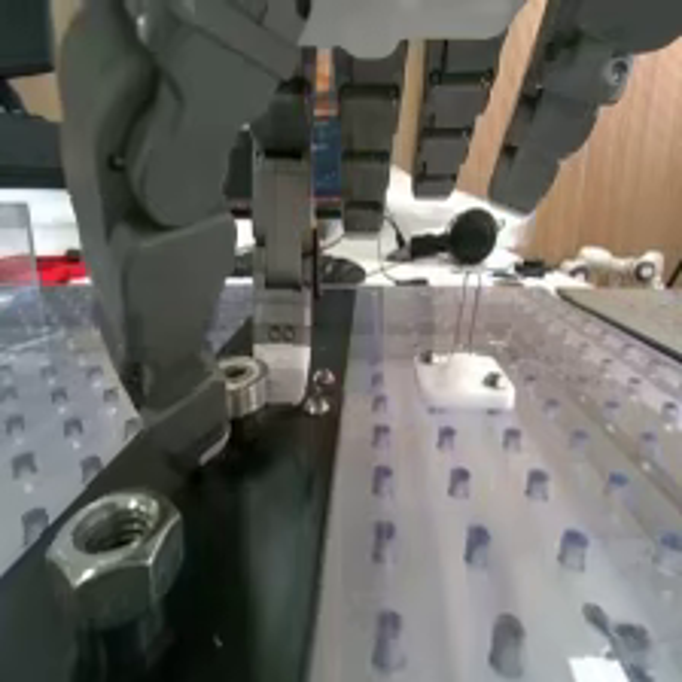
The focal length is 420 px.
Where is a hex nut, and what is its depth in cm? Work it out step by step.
Position in the image: (117, 558)
Edge pixels: (95, 504), (148, 610)
Span in the image = √((148 - 95)² + (610 - 504)²) = 119 px
Actual span ≈ 2.0 cm
Depth = focal length × actual span / span in the image = 420 × 2.0 / 119 = 7.1 cm
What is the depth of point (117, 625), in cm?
6.8
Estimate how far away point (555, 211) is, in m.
2.464
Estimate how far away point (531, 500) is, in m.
0.125
